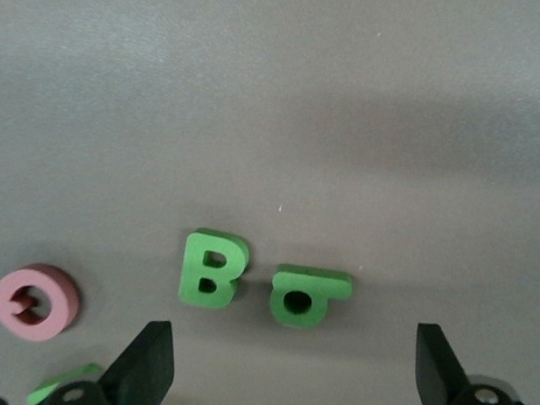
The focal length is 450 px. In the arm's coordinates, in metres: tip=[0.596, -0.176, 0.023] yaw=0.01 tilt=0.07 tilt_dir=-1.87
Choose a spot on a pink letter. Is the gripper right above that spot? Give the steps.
Pink letter: at (32, 300)
Spot straight below the gripper: (298, 321)
Offset right in the image ≈ -0.119 m
Offset up in the image ≈ 0.006 m
Image right, in the arm's axes = (cos(yaw), sin(yaw)) = (cos(0.01), sin(0.01)) = (1.000, 0.010)
Image up, in the arm's axes = (-sin(yaw), cos(yaw)) = (-0.010, 1.000)
Move = offset right × image right + offset up × image up = -0.119 × (1.000, 0.010) + 0.006 × (-0.010, 1.000) = (-0.119, 0.005) m
Target = tip + move = (0.596, -0.176) + (-0.119, 0.005) = (0.477, -0.171) m
Length of the move = √((-0.119)² + 0.005²) = 0.119 m
Lined up (within 0.02 m)? 0.119 ≥ 0.02, so no
